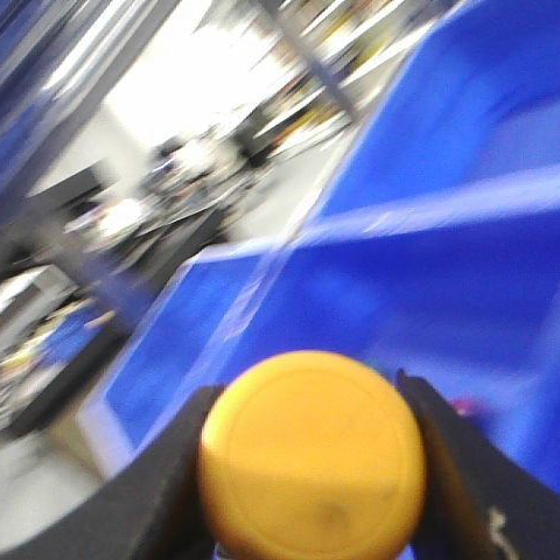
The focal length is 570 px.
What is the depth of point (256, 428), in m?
0.092
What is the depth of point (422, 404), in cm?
9.9
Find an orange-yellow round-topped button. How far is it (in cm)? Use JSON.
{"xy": [315, 471], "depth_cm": 8.9}
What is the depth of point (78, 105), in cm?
95.3
